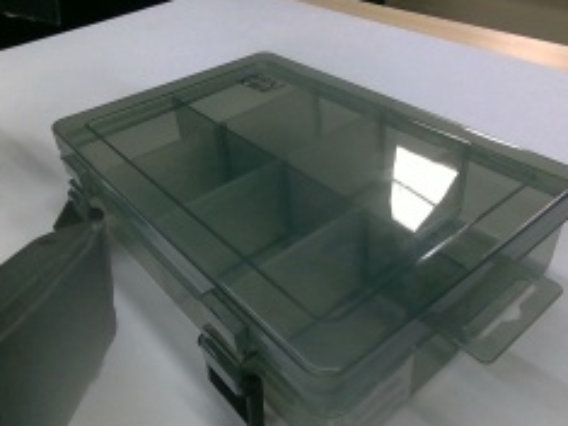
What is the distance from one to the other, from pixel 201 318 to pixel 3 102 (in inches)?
11.98

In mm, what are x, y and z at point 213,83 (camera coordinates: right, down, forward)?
(-38, -71, 291)

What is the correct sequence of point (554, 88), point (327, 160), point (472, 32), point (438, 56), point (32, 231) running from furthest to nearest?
point (472, 32)
point (438, 56)
point (554, 88)
point (32, 231)
point (327, 160)

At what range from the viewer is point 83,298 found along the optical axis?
2.94 inches

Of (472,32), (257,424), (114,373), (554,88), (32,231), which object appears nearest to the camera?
(257,424)

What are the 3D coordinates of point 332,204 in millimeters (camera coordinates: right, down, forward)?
(19, -3, 206)

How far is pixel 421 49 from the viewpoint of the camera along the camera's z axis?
1.360 feet

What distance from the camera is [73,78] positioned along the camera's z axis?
1.421 ft

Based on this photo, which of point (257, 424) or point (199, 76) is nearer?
point (257, 424)

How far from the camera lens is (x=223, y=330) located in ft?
0.504

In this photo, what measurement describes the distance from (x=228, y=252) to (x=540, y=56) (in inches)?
15.13

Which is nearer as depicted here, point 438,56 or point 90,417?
point 90,417

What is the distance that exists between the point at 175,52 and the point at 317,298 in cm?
36.5

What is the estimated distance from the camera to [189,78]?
28.9cm

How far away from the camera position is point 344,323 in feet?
0.460

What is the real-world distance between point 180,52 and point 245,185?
28.7cm

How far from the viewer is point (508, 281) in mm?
162

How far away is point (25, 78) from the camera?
0.443 meters

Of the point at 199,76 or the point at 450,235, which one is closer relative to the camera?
the point at 450,235

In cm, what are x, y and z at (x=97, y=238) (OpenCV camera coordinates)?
(-2.7, 0.4, 7.8)

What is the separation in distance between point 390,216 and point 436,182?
0.033 m

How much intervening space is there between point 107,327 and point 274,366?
6.9 centimetres

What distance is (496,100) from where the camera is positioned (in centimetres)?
33.6
